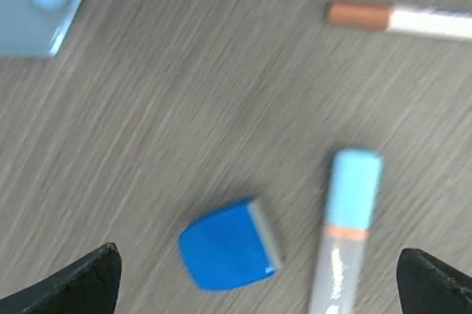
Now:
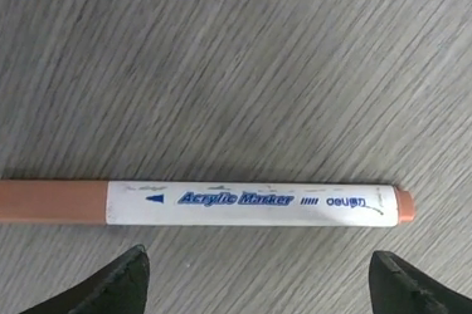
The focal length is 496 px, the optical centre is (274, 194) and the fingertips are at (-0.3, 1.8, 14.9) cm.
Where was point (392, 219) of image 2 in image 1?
out of view
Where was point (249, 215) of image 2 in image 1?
[471, 28]
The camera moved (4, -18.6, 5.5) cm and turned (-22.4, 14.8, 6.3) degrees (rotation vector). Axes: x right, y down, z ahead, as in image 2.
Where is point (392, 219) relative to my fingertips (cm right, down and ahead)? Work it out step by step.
In image 1: out of view, so can't triangulate
Depth by eye ≈ 15.4 cm
Right of the camera = (x − centre x) × depth / focal length = (392 − 274) × 15.4 / 496 = 3.7 cm
Down from the camera = (y − centre y) × depth / focal length = (219 − 194) × 15.4 / 496 = 0.8 cm
Offset = (right, down, depth) − fingertips = (3.7, 0.8, 15.4) − (-0.3, 1.8, 14.9) = (4.0, -1.0, 0.5) cm
If I closed now, would that point be between the fingertips? maybe
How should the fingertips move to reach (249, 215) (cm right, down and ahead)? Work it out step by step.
In image 1: (471, 28)
Lens distortion: small
Corrected for the turn = (471, 28) rotated by (22.4, -14.8, -6.3) degrees = (328, -232)
Parallax in y = -232 − 215 = -447 px
Pixels from centre = -232 − 194 = -426 px
Depth = (focal length × move down − pixels from centre × move ahead) / parallax = (496 × (-18.6) − (-426) × 5.5) / (-447) = (-9225.6 − (-2343)) / (-447) = -6882.6 / (-447) = 15.4 cm
Right of the camera = (x − centre x) × depth / focal length = (249 − 274) × 15.4 / 496 = -0.8 cm
Down from the camera = (y − centre y) × depth / focal length = (215 − 194) × 15.4 / 496 = 0.7 cm
Offset = (right, down, depth) − fingertips = (-0.8, 0.7, 15.4) − (-0.3, 1.8, 14.9) = (-0.5, -1.1, 0.5) cm
If I closed now, would that point be between the fingertips? maybe
